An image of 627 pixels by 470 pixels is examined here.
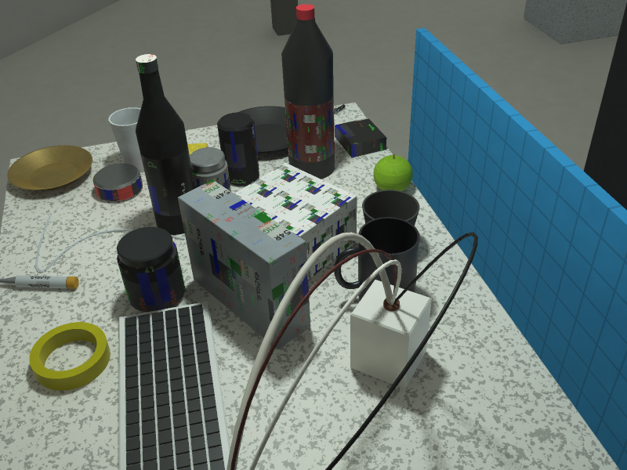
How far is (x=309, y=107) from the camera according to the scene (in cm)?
116.6

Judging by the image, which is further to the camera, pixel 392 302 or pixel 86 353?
pixel 86 353

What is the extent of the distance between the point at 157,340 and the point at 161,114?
0.341 metres

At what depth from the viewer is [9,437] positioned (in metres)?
0.837

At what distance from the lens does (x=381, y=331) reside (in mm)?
830

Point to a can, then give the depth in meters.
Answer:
(239, 147), 1.199 meters

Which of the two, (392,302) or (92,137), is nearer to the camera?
(392,302)

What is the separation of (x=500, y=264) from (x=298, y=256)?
55.4 centimetres

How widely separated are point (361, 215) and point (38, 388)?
1.896ft

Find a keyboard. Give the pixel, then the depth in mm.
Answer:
(171, 392), 865 mm

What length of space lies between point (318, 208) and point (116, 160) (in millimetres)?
517

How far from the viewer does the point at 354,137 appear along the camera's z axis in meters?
1.321

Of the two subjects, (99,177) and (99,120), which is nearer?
(99,177)

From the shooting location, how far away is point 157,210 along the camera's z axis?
3.681 ft

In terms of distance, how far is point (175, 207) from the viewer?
1.110 metres

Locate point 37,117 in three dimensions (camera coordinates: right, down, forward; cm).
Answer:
(-130.9, -55.9, 319.0)

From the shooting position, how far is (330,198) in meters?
1.049

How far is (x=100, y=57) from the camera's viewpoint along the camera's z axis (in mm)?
3709

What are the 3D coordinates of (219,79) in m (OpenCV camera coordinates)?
(-0.483, -0.795, 3.441)
